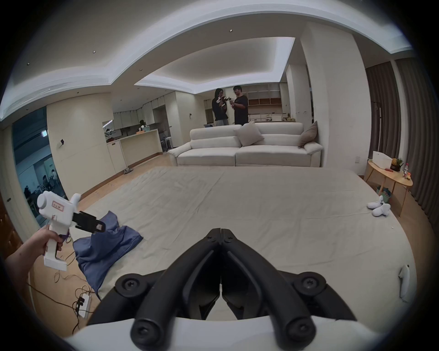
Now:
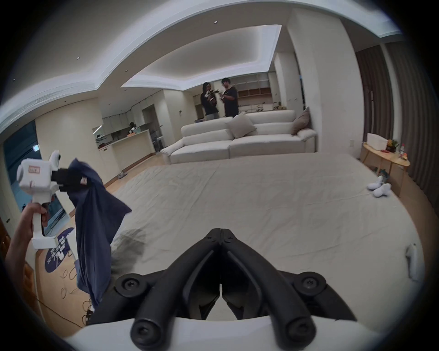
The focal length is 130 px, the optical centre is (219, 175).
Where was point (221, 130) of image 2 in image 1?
[229, 137]
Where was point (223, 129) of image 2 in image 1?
[232, 136]
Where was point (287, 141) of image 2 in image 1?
[293, 153]
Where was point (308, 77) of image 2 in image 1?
[319, 91]
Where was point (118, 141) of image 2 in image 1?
[127, 137]
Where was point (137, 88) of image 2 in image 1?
[150, 87]
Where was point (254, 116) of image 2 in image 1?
[262, 125]
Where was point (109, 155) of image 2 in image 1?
[117, 150]
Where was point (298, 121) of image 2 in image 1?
[305, 134]
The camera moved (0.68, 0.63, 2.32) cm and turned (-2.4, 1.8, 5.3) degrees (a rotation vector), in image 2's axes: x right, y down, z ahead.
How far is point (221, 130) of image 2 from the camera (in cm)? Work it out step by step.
In image 1: (229, 137)
Lens distortion: small
Without the rotation = (229, 137) rotated by (2.4, -1.8, -5.3) degrees = (221, 130)
Shift in x = 221 − 221 = 0 px, too small to triangulate
Depth by eye ≈ 239.6 cm
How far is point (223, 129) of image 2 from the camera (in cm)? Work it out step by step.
In image 1: (232, 136)
Lens distortion: small
Without the rotation = (232, 136) rotated by (2.4, -1.8, -5.3) degrees = (224, 129)
Shift in x = 224 − 223 = 1 px, too small to triangulate
Depth by eye ≈ 238.2 cm
